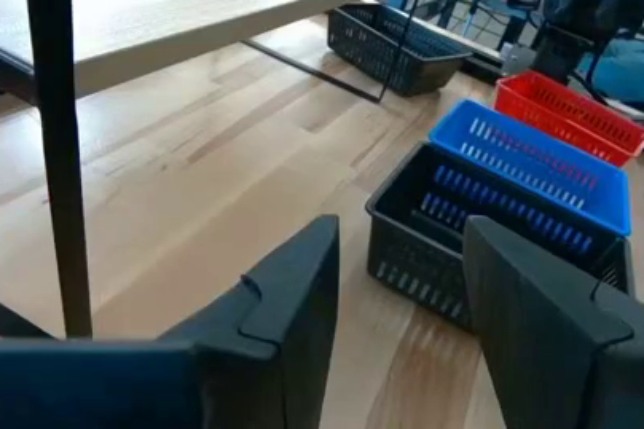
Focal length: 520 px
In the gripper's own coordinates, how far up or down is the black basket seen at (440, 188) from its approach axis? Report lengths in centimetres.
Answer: Go 10.0 centimetres down.
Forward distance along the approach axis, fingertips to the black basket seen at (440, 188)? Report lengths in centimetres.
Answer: I'd say 25.1 centimetres.
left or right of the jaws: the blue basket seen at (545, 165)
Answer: For the blue basket seen at (545, 165), it's right.
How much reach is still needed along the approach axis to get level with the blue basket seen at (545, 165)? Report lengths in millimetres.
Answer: 331 millimetres.
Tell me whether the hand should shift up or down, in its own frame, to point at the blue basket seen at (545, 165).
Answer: It's down in the gripper's frame.
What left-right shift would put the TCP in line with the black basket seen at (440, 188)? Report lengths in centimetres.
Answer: Best guess: 4.5 centimetres right.
